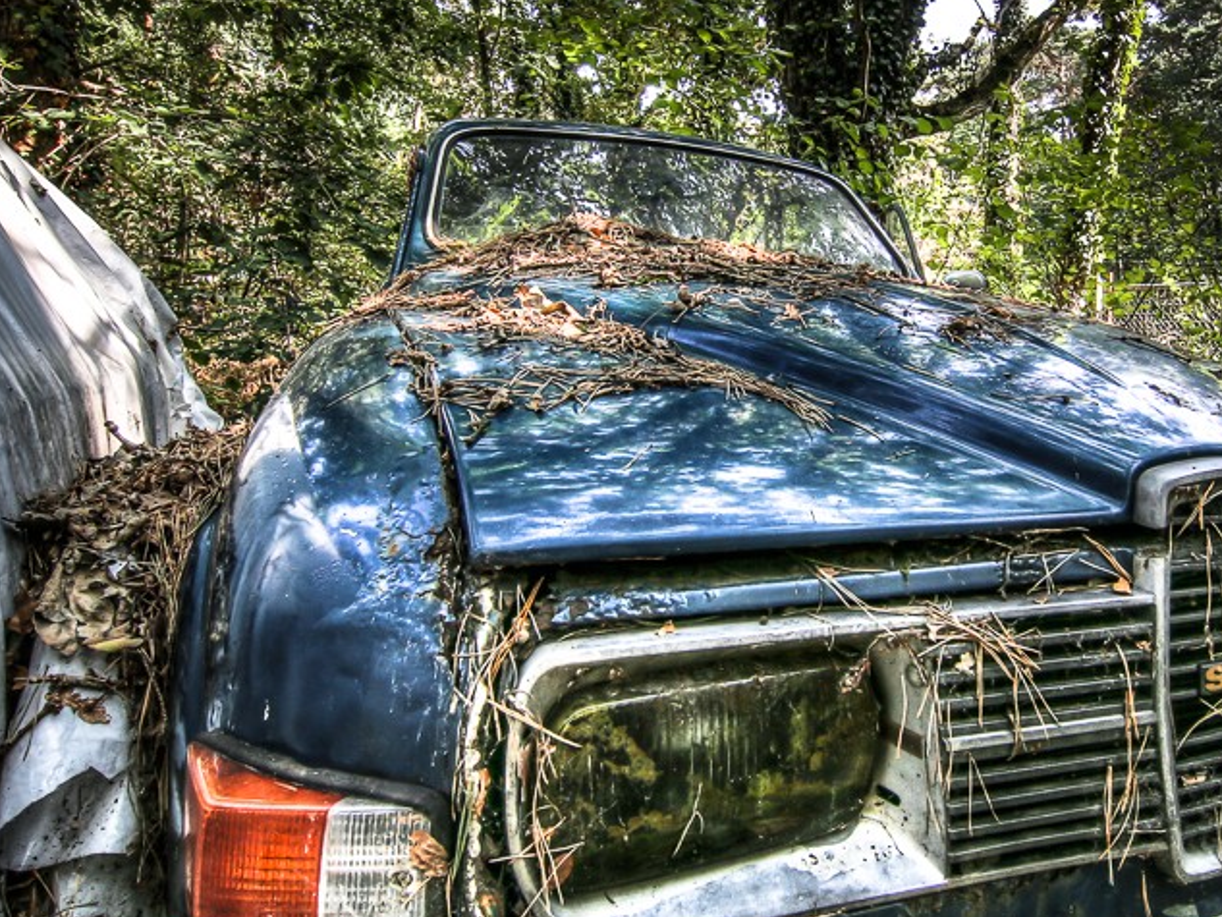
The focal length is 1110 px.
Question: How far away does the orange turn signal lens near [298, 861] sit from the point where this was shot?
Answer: The orange turn signal lens near [298, 861] appears at a camera distance of 75.5 cm.

